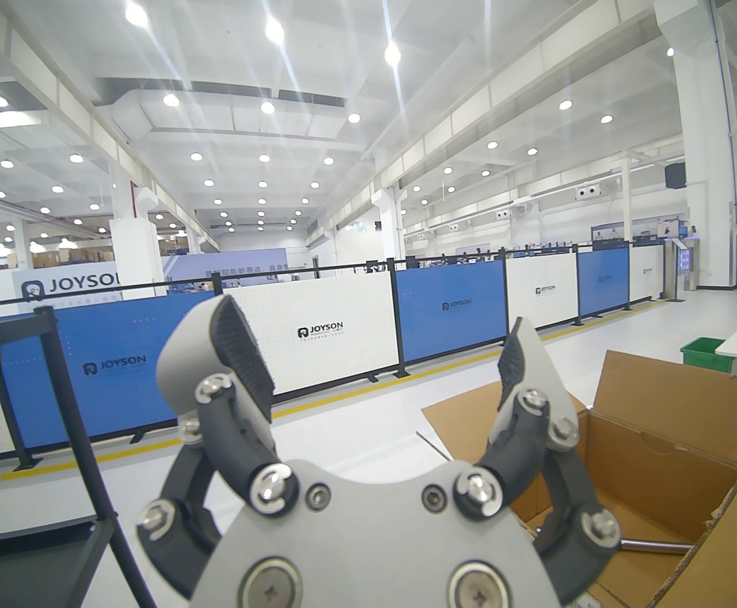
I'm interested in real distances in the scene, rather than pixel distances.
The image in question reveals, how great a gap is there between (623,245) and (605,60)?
4.093 m

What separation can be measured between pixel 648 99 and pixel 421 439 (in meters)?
8.877

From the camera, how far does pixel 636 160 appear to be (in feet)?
18.581

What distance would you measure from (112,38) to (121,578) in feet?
21.080

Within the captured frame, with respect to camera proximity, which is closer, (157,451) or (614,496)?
(614,496)

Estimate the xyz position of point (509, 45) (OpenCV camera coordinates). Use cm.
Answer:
(254.1, -495.6, 489.9)

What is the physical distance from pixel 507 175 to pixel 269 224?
7.041 meters

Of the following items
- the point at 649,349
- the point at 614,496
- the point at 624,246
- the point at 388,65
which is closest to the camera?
the point at 614,496

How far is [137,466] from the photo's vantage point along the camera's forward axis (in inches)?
65.06

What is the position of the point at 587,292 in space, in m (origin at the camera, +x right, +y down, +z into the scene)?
(2.852, -0.161, 3.645)

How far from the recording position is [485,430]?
0.451 m

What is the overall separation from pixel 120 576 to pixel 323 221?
8.209m

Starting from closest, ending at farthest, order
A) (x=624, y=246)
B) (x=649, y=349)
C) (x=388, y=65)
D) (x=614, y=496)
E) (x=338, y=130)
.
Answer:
(x=614, y=496) → (x=649, y=349) → (x=624, y=246) → (x=388, y=65) → (x=338, y=130)

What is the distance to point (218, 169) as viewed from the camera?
22.180 feet

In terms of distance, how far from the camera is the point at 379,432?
1.823m

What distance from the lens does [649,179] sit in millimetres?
5409

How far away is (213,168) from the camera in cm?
667.0

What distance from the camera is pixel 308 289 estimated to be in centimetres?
235.5

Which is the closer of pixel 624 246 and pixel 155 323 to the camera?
pixel 155 323

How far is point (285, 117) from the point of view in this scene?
5689 mm

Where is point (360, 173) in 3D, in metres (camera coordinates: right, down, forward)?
(-0.471, -3.814, 7.969)

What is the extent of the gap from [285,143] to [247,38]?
236.8 cm

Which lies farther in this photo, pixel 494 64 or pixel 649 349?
pixel 494 64
